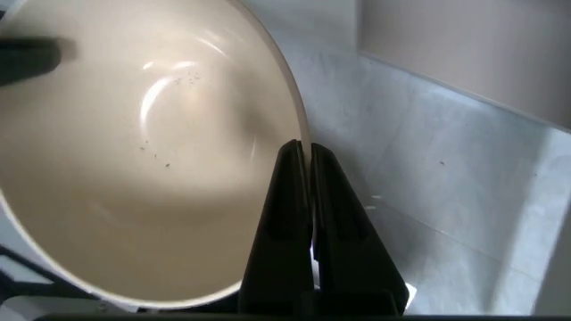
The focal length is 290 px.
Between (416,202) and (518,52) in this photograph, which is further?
(416,202)

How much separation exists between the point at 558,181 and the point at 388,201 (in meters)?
0.309

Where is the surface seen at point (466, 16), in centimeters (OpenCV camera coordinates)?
(28.4, -22.6, 45.0)

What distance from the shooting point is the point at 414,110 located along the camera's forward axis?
23.54 inches

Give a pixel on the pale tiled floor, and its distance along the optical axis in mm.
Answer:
[446, 178], 601 mm

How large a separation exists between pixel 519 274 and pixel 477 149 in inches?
10.55

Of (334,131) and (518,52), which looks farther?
(334,131)

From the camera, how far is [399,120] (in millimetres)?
610

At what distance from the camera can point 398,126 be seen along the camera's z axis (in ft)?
2.007

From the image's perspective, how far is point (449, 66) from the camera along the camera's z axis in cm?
46.4

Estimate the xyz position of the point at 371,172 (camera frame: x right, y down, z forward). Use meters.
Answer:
(0.191, 0.026, 0.636)

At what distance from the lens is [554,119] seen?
438mm

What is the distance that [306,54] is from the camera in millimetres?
639

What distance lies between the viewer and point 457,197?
60.0 cm

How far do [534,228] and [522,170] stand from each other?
0.117m

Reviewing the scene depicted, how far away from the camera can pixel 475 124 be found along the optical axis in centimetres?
57.4

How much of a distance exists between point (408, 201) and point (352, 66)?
31.2 cm
